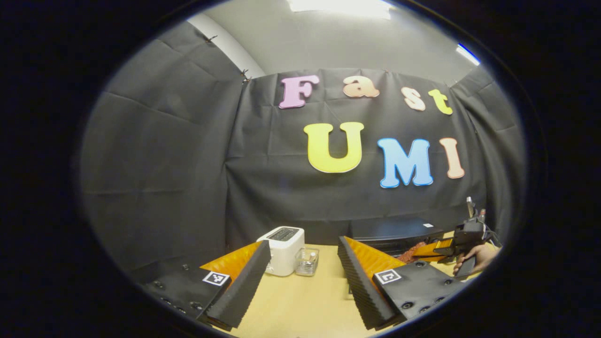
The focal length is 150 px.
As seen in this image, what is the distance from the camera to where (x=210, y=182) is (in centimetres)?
71.6

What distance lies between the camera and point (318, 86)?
0.907 meters

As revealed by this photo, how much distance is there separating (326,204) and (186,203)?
0.733 m

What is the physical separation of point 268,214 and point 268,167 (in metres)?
0.311

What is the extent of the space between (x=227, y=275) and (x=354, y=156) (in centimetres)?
81.4

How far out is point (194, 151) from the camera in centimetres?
63.3

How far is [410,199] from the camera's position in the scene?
67.5cm

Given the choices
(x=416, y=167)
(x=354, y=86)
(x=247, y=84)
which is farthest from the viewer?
(x=247, y=84)

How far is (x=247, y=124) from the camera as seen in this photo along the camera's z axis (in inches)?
37.36

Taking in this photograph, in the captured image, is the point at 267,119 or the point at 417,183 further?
the point at 267,119

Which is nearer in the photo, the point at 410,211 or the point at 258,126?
the point at 410,211

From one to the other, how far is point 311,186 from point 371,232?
0.442 m

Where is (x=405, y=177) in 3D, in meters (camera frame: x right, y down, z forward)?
(0.595, 0.037, 0.704)

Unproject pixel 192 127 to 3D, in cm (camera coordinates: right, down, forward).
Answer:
(-57.5, -26.8, 61.1)

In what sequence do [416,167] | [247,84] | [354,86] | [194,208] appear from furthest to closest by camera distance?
[247,84] → [354,86] → [416,167] → [194,208]

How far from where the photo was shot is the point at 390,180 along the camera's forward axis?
0.726m

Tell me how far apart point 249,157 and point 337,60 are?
7.214ft

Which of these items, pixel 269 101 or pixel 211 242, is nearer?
pixel 211 242

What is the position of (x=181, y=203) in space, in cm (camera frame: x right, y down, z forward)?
(-57.3, 17.1, 53.5)

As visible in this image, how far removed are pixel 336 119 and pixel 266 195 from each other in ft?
2.162

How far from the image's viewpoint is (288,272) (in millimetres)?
444

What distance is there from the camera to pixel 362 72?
2.766 ft

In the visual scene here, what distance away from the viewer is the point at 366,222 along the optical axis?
57.6 cm
